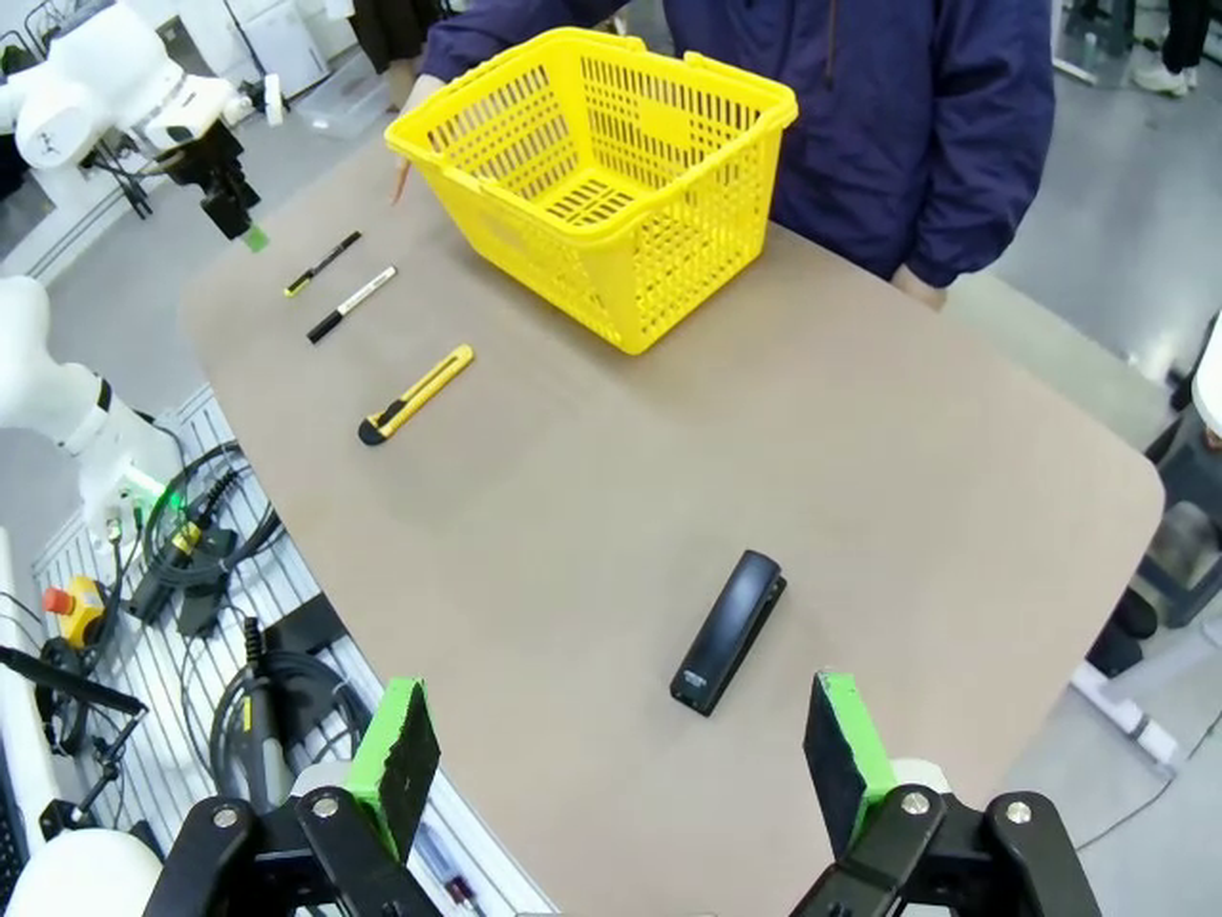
measured depth of the stapler at pixel (x=728, y=631): 46.0 cm.
the stapler at pixel (x=728, y=631) longest visible dimension: 11.7 cm.
true width of the stapler at pixel (x=728, y=631): 3.7 cm.
